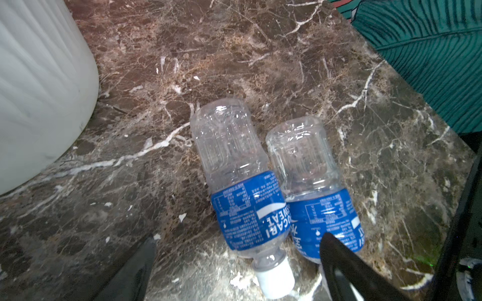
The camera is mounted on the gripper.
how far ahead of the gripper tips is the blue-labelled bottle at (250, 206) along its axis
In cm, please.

3.6 cm in the pointing direction.

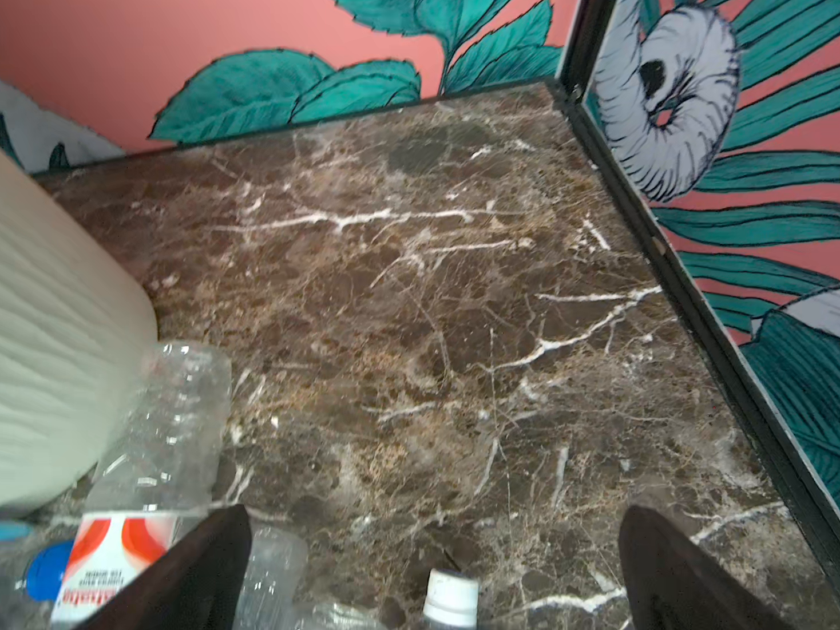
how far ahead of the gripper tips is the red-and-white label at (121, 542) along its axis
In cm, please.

8.3 cm in the pointing direction.

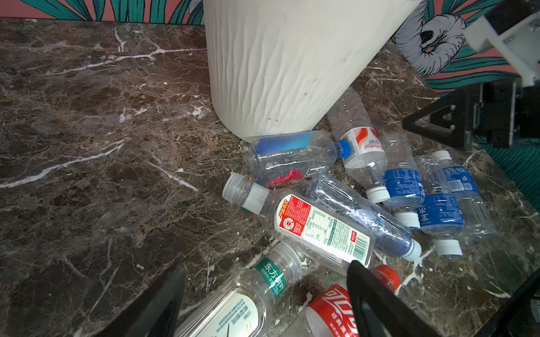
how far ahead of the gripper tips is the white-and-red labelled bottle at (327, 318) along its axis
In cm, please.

5.0 cm in the pointing direction.

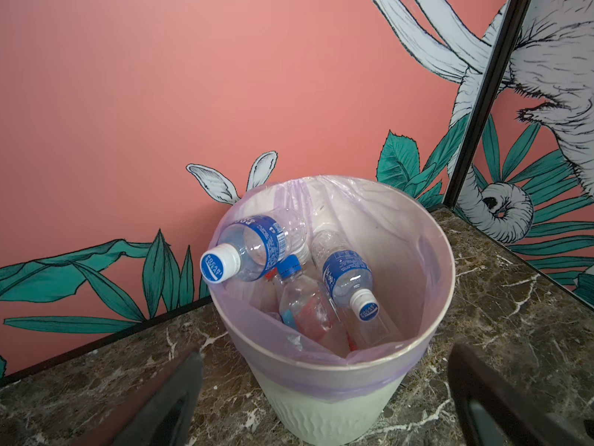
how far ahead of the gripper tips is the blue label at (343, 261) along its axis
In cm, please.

21.3 cm in the pointing direction.

